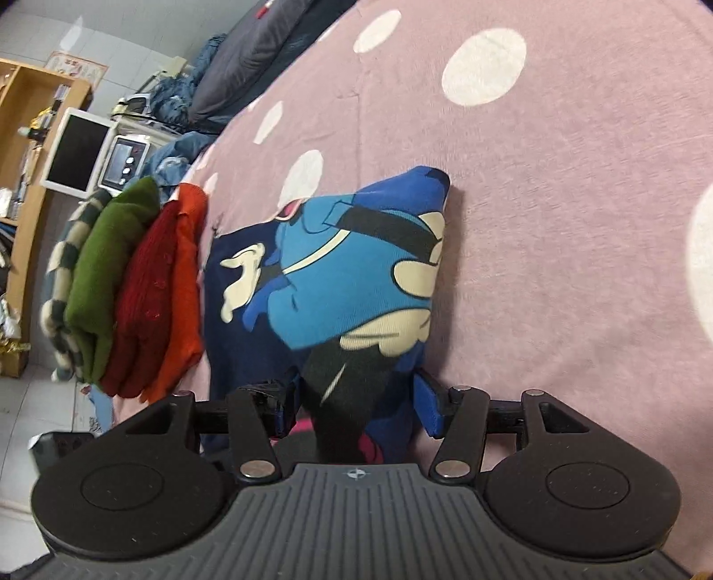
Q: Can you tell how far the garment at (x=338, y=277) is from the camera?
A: 14 centimeters or so.
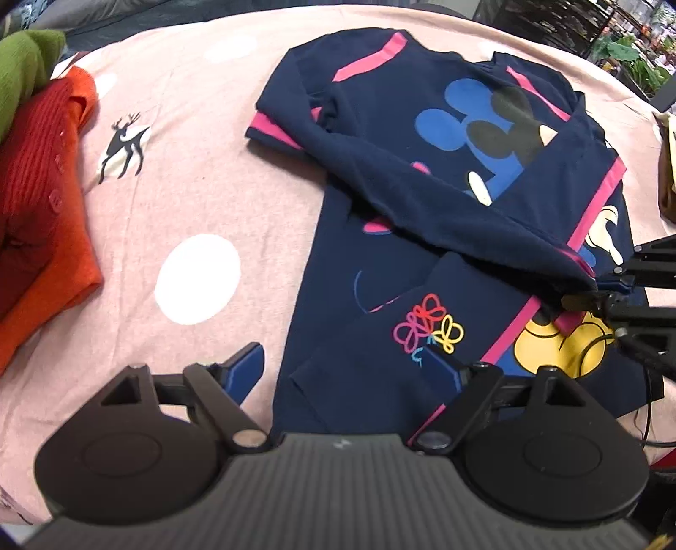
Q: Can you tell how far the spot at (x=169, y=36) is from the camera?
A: 31 centimeters or so.
